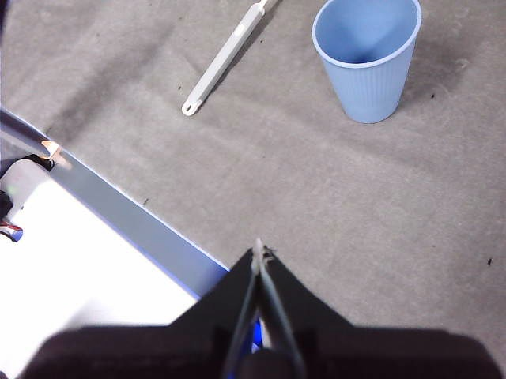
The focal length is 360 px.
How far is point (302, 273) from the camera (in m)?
0.336
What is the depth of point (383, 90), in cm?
30.3
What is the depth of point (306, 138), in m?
0.382
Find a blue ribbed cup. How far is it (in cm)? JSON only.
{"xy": [364, 39], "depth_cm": 33.1}
